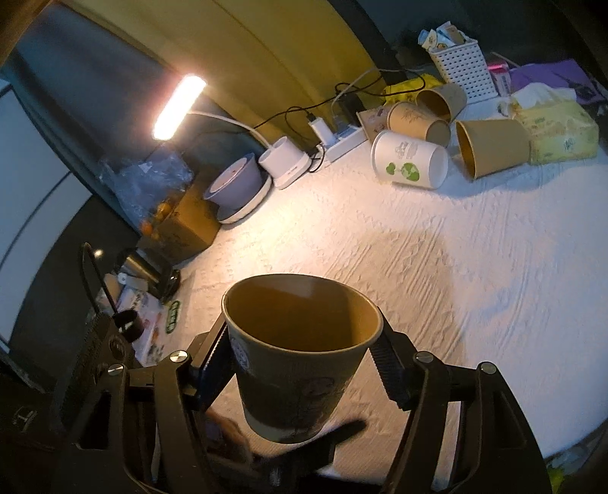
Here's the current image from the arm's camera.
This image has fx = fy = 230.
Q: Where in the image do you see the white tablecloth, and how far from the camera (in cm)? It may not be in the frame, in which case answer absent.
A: column 475, row 274, 16.1 cm
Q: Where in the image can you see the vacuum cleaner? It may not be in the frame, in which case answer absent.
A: absent
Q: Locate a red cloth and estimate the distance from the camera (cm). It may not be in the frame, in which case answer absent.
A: absent
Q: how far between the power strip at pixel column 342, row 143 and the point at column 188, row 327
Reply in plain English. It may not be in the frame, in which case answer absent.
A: Going straight from the power strip at pixel column 342, row 143 to the point at column 188, row 327 covers 47.1 cm.
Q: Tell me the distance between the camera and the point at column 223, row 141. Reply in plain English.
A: The distance between the lens and the point at column 223, row 141 is 54.9 cm.
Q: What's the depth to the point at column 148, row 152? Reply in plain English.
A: The point at column 148, row 152 appears at a camera distance of 54.1 cm.
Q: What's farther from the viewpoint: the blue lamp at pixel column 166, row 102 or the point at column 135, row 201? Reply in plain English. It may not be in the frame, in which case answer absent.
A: absent
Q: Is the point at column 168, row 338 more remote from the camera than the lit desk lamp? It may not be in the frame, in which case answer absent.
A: Yes
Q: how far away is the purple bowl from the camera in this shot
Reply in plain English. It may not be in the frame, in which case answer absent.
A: The depth of the purple bowl is 49.8 cm.
